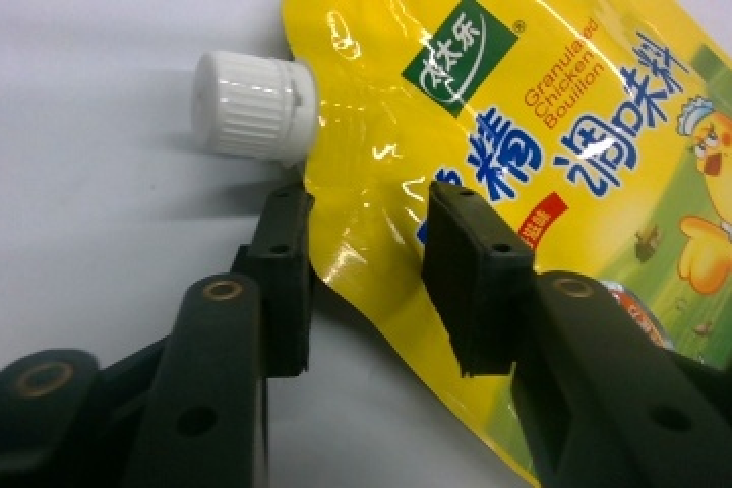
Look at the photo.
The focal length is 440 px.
the white cap at <253, 92> physical width (inches): 1
estimated depth of the yellow pouch at <574, 106> (inches): 5
the yellow pouch at <574, 106> ↔ the white cap at <253, 92> distance (inches): 3
